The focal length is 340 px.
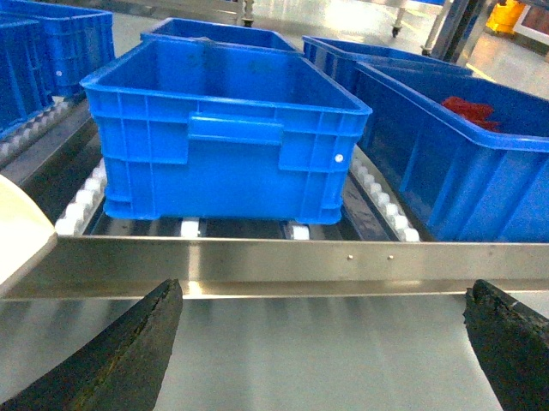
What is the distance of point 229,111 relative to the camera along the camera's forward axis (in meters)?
0.371

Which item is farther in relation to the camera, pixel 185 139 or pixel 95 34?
pixel 95 34

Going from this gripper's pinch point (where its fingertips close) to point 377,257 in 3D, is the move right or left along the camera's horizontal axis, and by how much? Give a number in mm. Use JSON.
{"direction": "right", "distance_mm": 119}

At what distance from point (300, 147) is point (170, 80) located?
0.464 meters

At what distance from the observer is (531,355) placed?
71mm

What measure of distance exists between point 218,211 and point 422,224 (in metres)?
0.336

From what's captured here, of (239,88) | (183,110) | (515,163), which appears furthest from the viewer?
(239,88)

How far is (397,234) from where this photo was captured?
523mm

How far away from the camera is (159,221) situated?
18.08 inches

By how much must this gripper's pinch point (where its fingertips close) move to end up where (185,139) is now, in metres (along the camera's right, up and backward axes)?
(-0.113, 0.105, -0.280)

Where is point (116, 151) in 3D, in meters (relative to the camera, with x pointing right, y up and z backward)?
(-0.182, 0.068, -0.383)

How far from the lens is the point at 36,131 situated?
0.629 metres

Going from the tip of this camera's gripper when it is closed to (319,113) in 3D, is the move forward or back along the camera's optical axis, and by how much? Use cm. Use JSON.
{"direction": "forward", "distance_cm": 28.4}

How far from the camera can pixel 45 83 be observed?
72.4 cm

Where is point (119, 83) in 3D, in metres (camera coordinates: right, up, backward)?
(-0.208, 0.170, -0.447)

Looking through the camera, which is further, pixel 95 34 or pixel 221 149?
pixel 95 34

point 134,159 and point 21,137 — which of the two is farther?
point 21,137

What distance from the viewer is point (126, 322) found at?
79 millimetres

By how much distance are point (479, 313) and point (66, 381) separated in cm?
9.0

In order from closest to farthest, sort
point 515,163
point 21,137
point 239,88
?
point 515,163 → point 21,137 → point 239,88

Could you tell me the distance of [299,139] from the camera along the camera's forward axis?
1.320 feet

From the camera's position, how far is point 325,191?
0.447 m

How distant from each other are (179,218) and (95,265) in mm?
113

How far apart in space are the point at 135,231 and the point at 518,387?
43.8 cm

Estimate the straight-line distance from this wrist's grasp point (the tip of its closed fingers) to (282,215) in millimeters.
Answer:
365

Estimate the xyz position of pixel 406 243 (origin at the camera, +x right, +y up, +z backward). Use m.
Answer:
(0.165, -0.040, -0.446)

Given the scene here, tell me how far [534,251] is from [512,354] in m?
0.521
